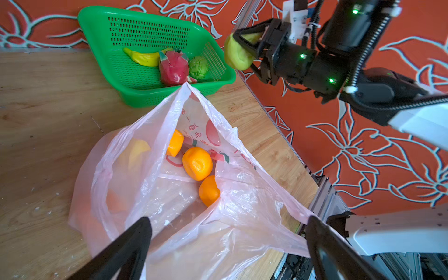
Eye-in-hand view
After going 5 in forward, am I still short of the yellow-green fruit at (232, 55)? Yes or no? -> yes
Is the yellow-green fruit at (232, 55) located on the left relative to the gripper in this image? Yes or no? -> no
wrist cam: the yellow-green fruit at (232, 55) above or below the jaws' center line, how far -> up 3.1 in
